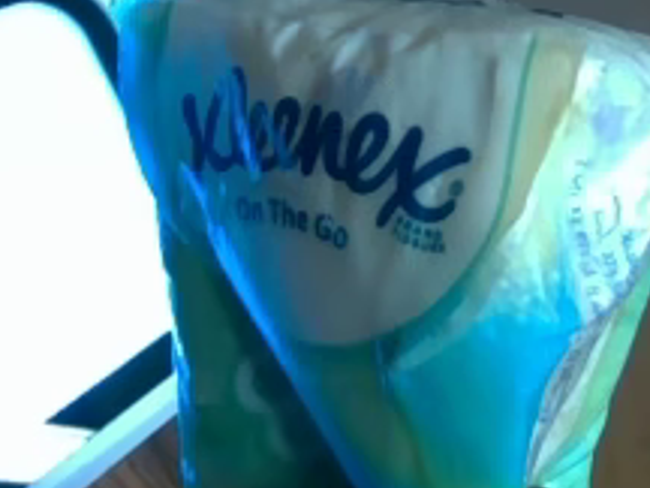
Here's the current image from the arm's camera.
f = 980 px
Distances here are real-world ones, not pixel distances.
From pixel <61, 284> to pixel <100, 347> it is 1.2cm.
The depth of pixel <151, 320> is 17.2cm.
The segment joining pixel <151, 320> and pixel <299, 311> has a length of 10.0cm.
